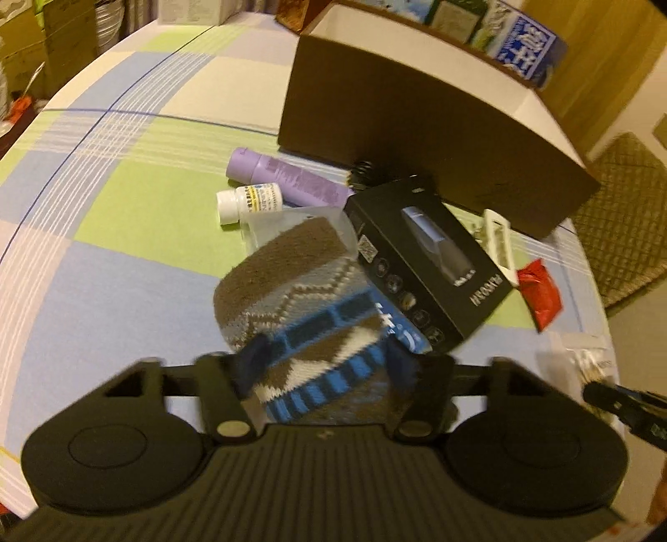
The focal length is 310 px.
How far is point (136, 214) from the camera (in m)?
0.194
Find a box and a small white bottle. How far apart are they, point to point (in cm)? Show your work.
Box: at (417, 253), depth ≈ 18.9 cm
Small white bottle: at (253, 198), depth ≈ 19.6 cm
Offset across the image ≈ 11.0 cm
Depth offset = 19.6 − 18.9 = 0.7 cm
Straight-line distance = √(offset across the image² + depth offset²) = √(11.0² + 0.7²) = 11.0 cm
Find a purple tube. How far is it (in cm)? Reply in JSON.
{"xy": [304, 189], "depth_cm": 22.3}
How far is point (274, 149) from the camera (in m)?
0.261
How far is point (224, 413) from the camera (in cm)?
6.6
